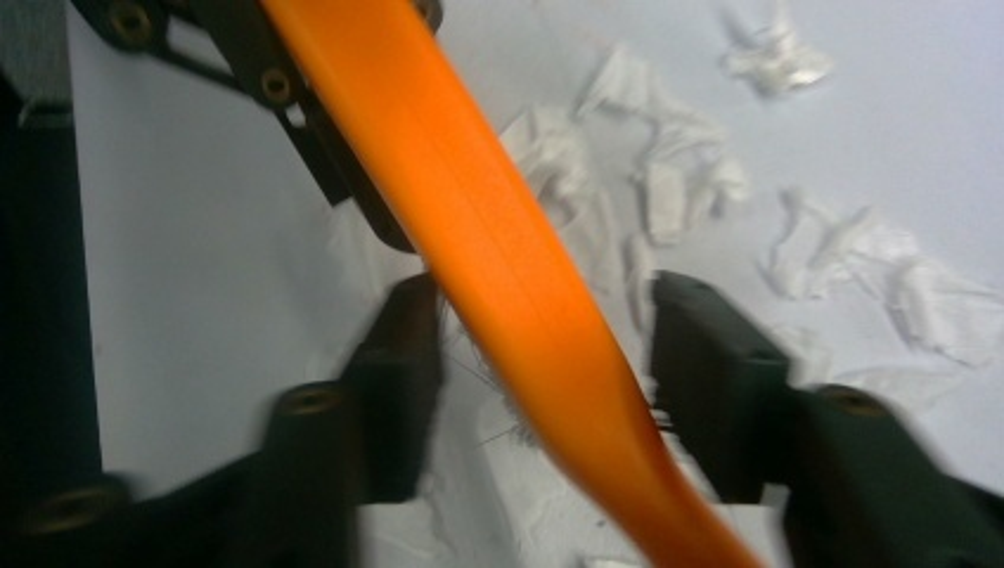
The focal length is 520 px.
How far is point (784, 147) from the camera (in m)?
0.235
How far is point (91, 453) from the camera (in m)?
0.166
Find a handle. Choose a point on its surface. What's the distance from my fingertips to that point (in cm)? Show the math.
Where the fingertips would meet: pixel (541, 313), depth ≈ 11.2 cm
Handle: pixel (498, 273), depth ≈ 7.9 cm
Ahead = object depth - fingertip depth = 7.9 - 11.2 = -3.3 cm
Right of the fingertips ≈ -0.9 cm
Down from the fingertips ≈ -0.8 cm
Total distance = sqrt(ahead^2 + right^2 + down^2) = sqrt((-3.3)^2 + (-0.9)^2 + (-0.8)^2) = 3.5 cm
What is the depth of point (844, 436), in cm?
6.1
